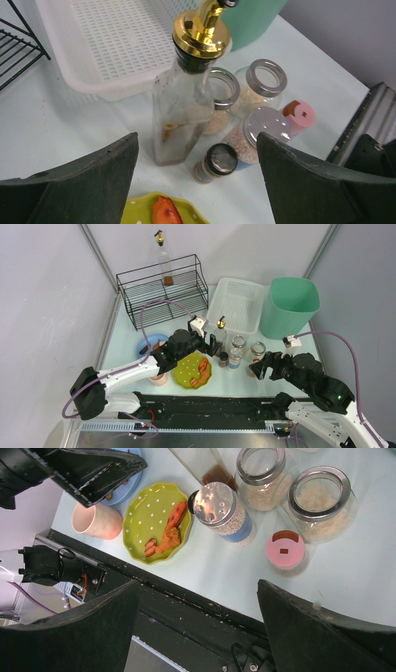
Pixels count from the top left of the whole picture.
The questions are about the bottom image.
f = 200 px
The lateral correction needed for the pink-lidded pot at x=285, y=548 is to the right.
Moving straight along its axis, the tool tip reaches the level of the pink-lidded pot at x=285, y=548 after 90 millimeters.
